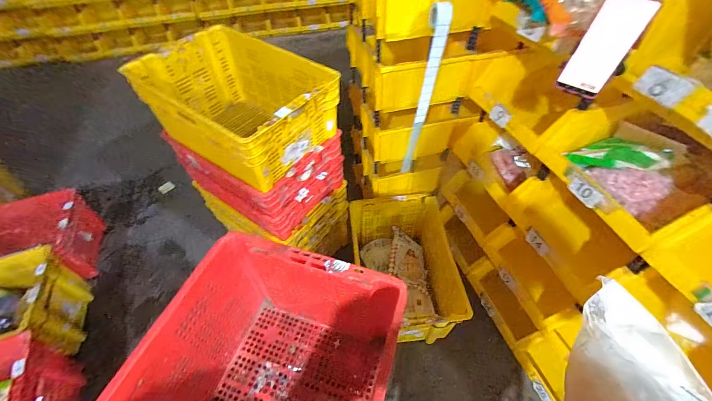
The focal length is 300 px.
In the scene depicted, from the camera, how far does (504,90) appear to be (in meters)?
1.088

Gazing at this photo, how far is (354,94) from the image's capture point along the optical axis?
4.886 ft

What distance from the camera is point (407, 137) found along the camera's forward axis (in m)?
1.260

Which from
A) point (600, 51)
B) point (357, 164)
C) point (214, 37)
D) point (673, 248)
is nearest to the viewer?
point (600, 51)

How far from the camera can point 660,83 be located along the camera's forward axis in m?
0.558

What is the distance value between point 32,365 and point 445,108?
1739 mm

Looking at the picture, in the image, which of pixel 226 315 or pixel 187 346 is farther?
pixel 226 315

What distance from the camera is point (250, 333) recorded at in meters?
0.781

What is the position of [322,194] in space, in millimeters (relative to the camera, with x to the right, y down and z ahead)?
(-132, -25, 1190)

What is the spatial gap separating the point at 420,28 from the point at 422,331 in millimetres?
1125

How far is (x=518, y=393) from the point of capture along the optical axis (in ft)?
3.885

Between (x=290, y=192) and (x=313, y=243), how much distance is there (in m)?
0.364

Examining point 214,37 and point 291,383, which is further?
point 214,37

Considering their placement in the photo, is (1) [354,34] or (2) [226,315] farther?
(1) [354,34]

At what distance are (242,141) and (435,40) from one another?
634mm

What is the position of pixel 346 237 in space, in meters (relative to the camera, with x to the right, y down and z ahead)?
(-0.049, 0.188, 1.552)

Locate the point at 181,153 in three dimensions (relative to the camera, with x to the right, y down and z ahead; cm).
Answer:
(-65.3, -17.4, 113.9)

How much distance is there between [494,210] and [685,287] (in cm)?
68.1

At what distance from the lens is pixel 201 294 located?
58.9 cm

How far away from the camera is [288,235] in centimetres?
112.3

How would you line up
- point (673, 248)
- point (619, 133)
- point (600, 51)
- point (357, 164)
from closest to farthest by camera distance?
point (600, 51), point (673, 248), point (619, 133), point (357, 164)

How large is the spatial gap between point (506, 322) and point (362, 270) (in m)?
0.984

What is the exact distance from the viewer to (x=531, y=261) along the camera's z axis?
121.6cm
